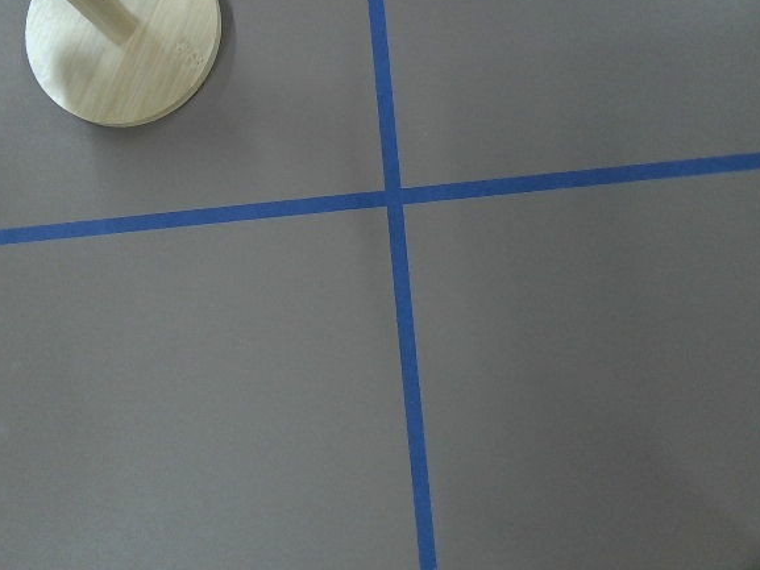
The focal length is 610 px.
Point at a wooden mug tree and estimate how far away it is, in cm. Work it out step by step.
Position in the image: (124, 23)
Endpoints: (25, 32), (220, 32)
Span in pixels = 220 - 25 = 195 px
True span ~ 12.9 cm
Distance = focal length * true span / span in pixels = 610 * 12.9 / 195 = 40.4 cm
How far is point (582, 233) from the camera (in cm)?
37.3
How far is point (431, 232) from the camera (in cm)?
38.0
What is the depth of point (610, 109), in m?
0.375
